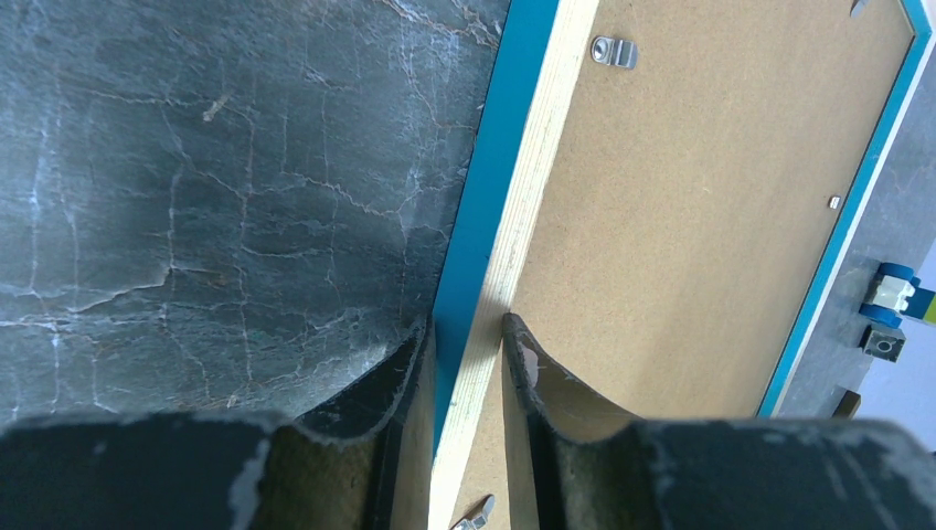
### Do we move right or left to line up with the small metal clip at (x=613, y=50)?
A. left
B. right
B. right

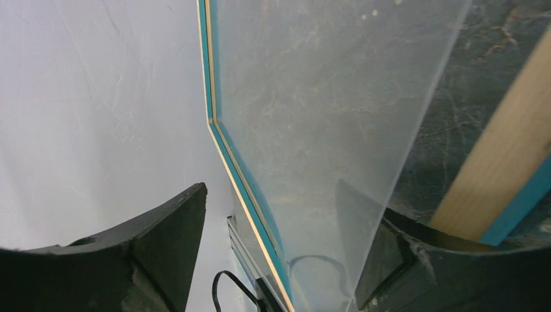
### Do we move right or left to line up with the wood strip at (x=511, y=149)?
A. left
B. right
B. right

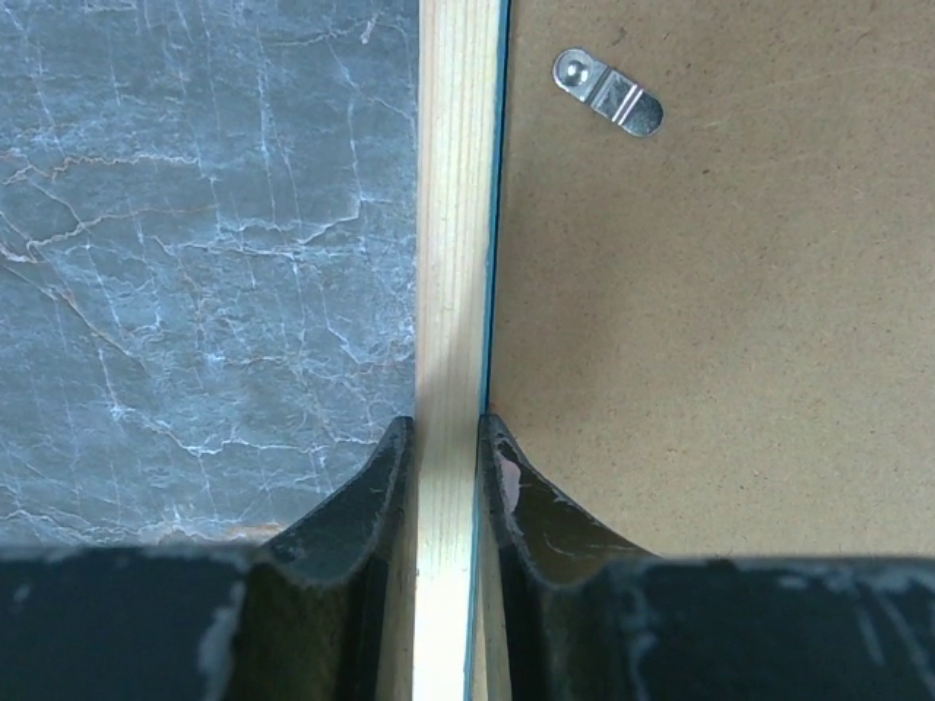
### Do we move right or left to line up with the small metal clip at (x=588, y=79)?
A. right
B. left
A. right

